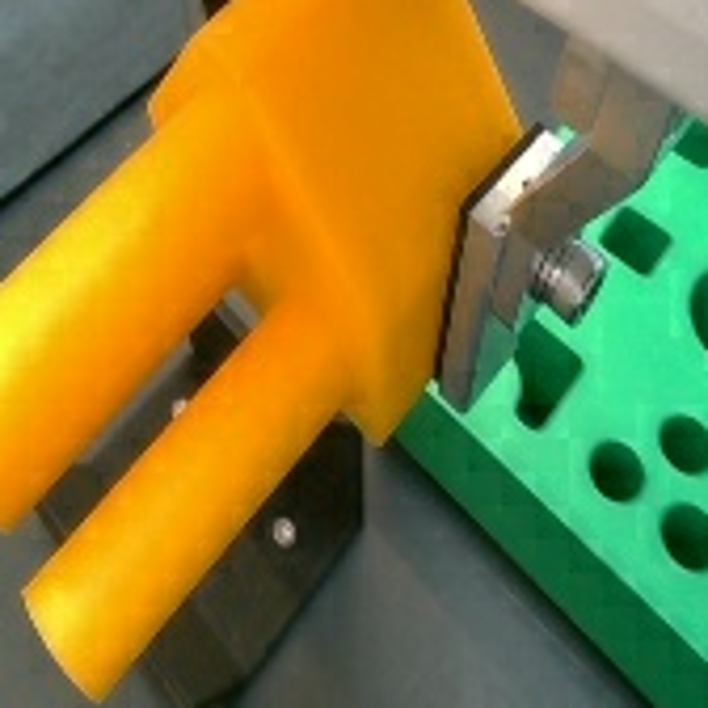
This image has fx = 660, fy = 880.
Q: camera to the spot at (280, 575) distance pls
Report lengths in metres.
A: 0.297 metres
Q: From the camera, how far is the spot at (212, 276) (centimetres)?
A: 11.3 centimetres
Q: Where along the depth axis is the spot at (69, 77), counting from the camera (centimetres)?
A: 43.6 centimetres
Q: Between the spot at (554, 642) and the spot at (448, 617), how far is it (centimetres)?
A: 4.6 centimetres
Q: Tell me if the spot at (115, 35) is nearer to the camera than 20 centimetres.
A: no
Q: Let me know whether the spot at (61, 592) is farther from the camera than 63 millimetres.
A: yes
